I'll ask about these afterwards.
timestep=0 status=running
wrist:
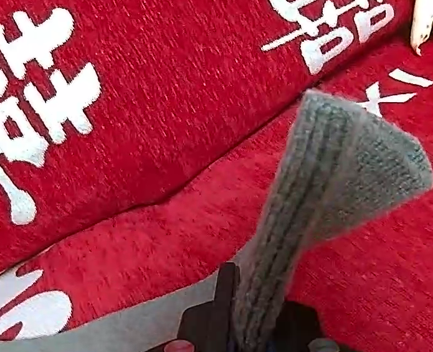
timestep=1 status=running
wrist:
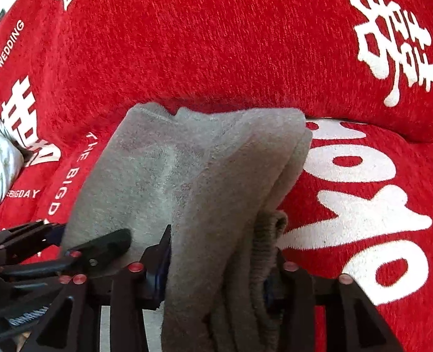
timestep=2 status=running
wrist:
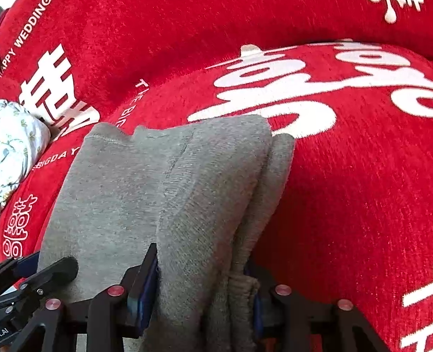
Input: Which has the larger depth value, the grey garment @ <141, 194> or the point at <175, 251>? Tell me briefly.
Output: The grey garment @ <141, 194>, I'd say.
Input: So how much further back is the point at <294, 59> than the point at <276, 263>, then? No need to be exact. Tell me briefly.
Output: About 16 centimeters.
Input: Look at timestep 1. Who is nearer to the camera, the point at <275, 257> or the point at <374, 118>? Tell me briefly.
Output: The point at <275, 257> is in front.
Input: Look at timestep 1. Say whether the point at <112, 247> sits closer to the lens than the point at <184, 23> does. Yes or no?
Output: Yes.
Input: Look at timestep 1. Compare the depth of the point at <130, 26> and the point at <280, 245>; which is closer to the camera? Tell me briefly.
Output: That's the point at <280, 245>.
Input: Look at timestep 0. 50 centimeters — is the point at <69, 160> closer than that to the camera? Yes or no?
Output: Yes.
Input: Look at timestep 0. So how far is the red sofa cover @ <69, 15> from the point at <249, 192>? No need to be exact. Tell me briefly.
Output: Around 22 centimeters.
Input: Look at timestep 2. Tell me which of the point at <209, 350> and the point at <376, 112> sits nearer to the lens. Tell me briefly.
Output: The point at <209, 350> is nearer the lens.
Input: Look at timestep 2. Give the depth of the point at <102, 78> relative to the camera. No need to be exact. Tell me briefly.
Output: The camera is 41 centimeters from the point at <102, 78>.
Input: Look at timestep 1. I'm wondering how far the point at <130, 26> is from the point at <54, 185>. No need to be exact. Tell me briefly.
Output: roughly 34 centimeters
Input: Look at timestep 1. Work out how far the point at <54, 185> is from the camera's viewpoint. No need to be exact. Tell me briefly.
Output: Depth: 31 centimeters.
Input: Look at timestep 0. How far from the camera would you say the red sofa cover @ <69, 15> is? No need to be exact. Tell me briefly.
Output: Somewhere near 29 centimeters.
